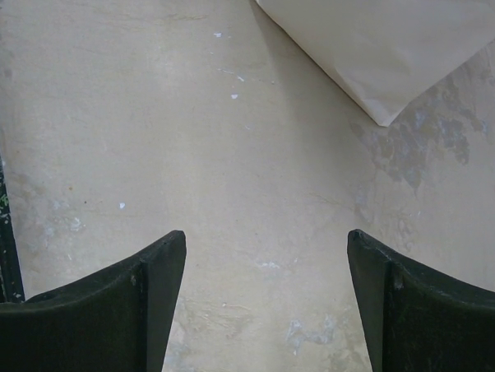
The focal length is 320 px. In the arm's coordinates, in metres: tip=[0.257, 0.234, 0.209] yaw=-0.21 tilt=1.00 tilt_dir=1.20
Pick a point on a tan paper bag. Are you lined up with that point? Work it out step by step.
Tan paper bag: at (384, 49)
Spot straight below the gripper: (224, 233)
Gap right in the picture ≈ 0.125 m
Gap up in the picture ≈ 0.157 m
Picture right, in the arm's axes = (cos(yaw), sin(yaw)) = (cos(-0.21), sin(-0.21)) = (0.978, -0.208)
Picture up, in the arm's axes = (-sin(yaw), cos(yaw)) = (0.208, 0.978)
Move = gap right × picture right + gap up × picture up = 0.125 × (0.978, -0.208) + 0.157 × (0.208, 0.978) = (0.155, 0.128) m
Goal = tip + move = (0.257, 0.234) + (0.155, 0.128) = (0.412, 0.362) m
Distance to move = √(0.155² + 0.128²) = 0.201 m
Lined up (within 0.02 m)? 0.201 ≥ 0.02, so no
